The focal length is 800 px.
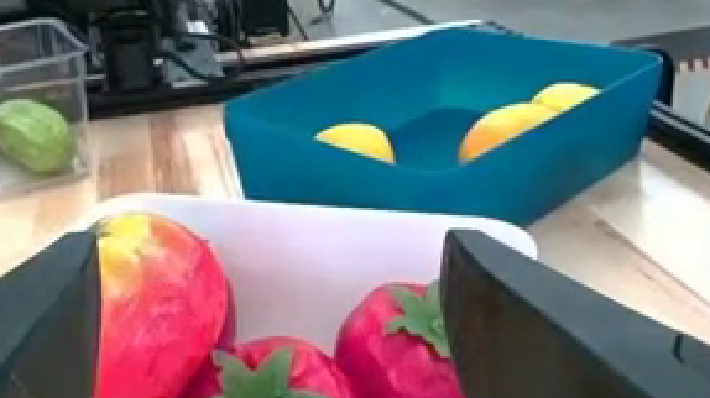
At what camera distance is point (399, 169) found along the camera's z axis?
1.375ft

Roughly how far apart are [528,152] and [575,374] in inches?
15.96

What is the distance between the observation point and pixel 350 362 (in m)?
0.309

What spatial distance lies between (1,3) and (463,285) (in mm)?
883

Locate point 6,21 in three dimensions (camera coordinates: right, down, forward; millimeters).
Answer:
(-387, -198, 840)

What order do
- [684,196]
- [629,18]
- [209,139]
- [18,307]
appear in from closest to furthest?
1. [18,307]
2. [684,196]
3. [209,139]
4. [629,18]

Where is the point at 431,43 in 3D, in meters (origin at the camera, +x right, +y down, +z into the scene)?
(0.062, -0.133, 0.703)

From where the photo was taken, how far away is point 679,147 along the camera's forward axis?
60.6 cm

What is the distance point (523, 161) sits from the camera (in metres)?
0.476

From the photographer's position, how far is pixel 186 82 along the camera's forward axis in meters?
0.763

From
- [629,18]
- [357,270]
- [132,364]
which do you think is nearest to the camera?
[132,364]

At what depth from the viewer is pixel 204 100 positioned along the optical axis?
0.761 metres

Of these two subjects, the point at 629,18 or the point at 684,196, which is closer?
the point at 684,196

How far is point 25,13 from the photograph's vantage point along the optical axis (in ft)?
2.823

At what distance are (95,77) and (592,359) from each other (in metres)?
0.721

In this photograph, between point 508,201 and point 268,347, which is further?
point 508,201

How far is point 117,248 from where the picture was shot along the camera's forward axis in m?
0.301

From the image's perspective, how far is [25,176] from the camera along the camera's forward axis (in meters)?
0.581

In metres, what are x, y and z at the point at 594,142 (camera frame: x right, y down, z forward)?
(0.147, -0.037, 0.545)

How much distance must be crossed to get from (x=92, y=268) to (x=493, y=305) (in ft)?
0.153

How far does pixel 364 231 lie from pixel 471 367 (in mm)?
249

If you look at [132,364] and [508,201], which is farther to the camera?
[508,201]
